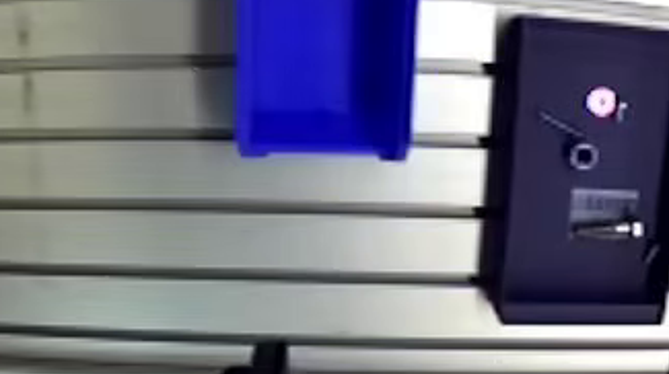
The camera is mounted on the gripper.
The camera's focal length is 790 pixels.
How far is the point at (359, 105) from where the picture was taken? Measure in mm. ~518 mm
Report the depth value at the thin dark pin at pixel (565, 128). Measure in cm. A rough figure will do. ~52 cm
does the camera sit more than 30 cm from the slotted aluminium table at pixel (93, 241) yep
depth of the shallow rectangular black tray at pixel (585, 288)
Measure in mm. ~547 mm
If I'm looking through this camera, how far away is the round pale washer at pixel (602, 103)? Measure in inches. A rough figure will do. ~20 in
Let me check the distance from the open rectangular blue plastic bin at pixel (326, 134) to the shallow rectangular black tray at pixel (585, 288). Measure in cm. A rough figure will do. ~22 cm
